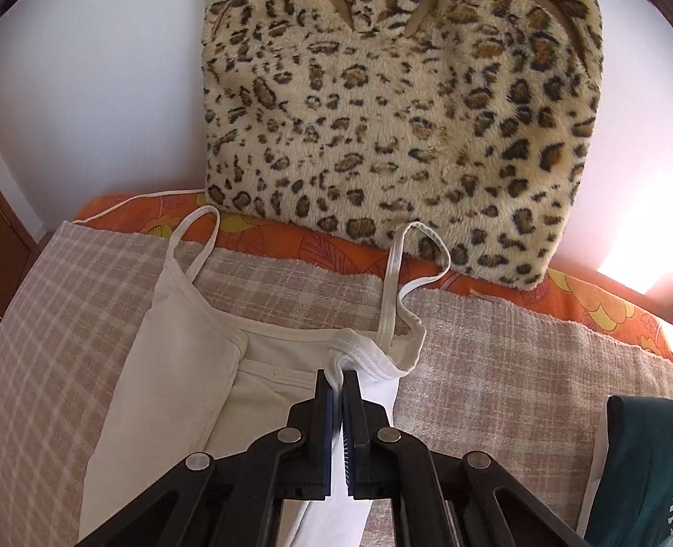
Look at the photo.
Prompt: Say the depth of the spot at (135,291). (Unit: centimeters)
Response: Close to 24.2 cm.

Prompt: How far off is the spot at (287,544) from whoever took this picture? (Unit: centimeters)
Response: Approximately 8.8 cm.

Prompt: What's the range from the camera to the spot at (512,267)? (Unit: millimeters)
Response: Depth: 217 mm.

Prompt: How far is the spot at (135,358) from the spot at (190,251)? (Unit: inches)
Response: About 5.0 in.

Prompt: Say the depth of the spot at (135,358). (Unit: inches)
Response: Maybe 7.0 in.

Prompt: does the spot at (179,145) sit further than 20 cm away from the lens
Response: yes

